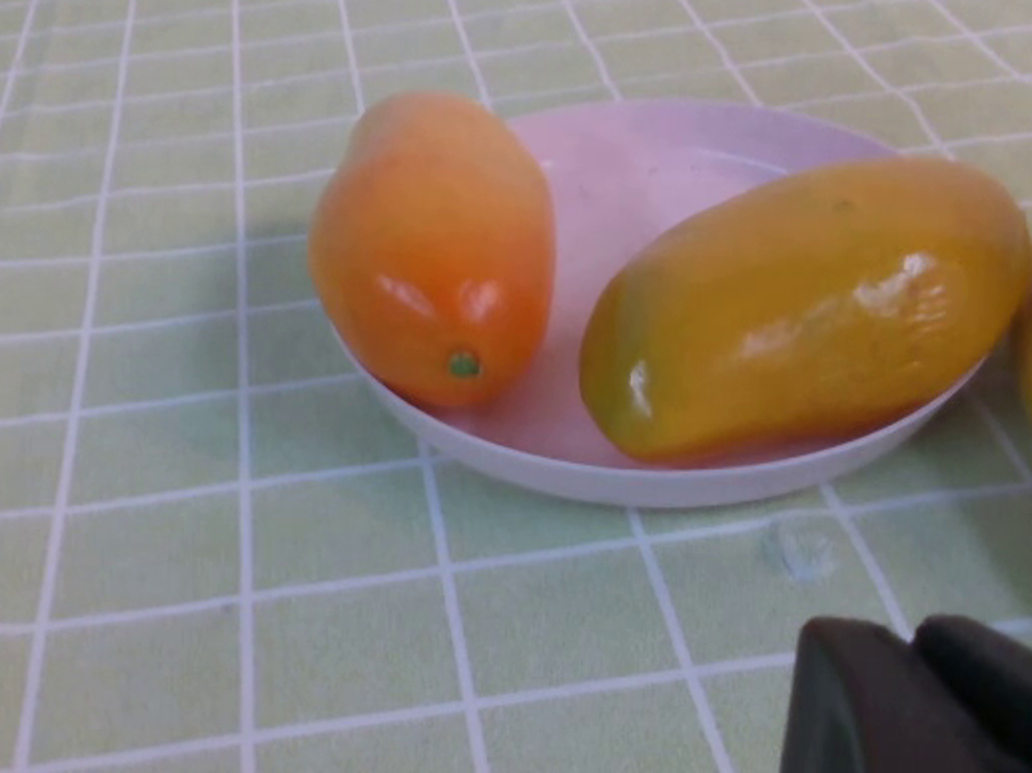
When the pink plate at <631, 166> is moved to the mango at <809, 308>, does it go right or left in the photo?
right
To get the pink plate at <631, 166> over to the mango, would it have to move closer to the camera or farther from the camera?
closer
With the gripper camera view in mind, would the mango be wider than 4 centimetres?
yes
